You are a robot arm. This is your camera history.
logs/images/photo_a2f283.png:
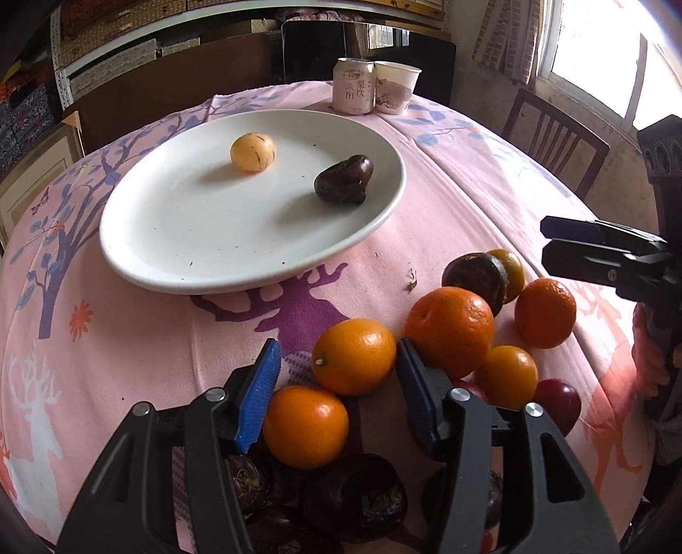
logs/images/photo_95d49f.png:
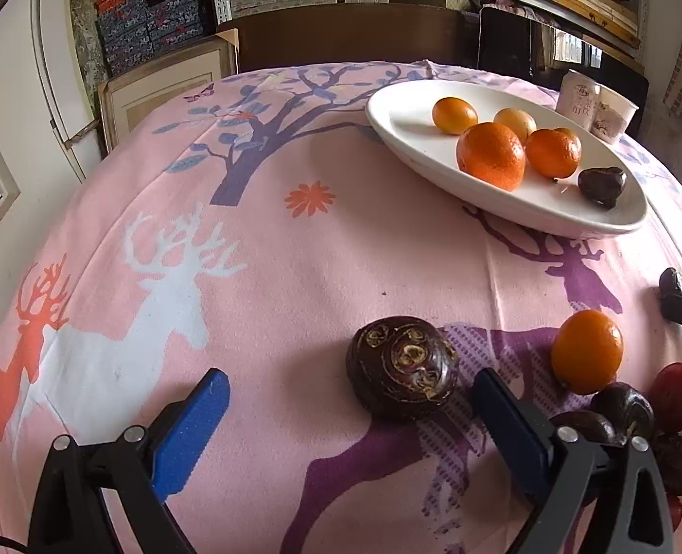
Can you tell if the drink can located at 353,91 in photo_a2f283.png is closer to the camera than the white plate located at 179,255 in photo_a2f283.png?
no
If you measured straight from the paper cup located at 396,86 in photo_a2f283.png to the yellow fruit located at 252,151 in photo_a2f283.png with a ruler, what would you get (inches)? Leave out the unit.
10
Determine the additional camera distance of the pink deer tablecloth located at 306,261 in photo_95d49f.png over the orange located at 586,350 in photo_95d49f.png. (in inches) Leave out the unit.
3
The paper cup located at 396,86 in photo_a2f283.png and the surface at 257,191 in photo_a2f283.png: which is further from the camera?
paper cup located at 396,86 in photo_a2f283.png
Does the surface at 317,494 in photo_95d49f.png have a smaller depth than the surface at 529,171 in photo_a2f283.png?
yes
